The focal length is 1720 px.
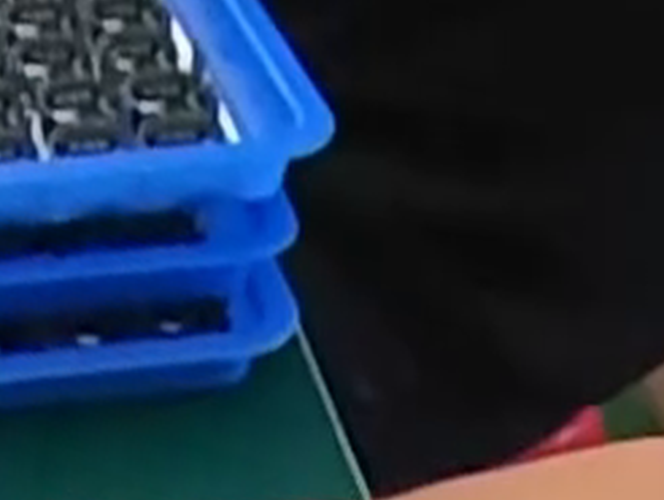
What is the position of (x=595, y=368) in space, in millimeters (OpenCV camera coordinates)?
(142, 64, 950)

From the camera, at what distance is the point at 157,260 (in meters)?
0.48

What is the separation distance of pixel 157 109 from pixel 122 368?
0.250 ft

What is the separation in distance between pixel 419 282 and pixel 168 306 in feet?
1.28

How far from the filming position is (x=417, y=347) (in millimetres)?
906

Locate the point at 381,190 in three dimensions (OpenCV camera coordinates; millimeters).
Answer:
(24, -29, 852)

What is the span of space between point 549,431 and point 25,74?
532 mm

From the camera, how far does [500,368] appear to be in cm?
93.0

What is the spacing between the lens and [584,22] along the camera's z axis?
1.03m

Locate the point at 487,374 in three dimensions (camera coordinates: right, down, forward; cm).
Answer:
(8.2, 6.6, 92.7)

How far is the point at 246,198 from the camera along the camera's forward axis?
0.49m

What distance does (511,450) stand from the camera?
37.78 inches

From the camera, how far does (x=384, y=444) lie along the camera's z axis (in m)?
0.93

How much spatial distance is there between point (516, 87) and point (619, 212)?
143mm

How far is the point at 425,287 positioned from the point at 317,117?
0.41 m

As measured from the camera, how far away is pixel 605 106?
1.10 m

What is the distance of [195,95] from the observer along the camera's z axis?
0.51 metres

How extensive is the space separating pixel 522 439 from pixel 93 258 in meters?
0.53
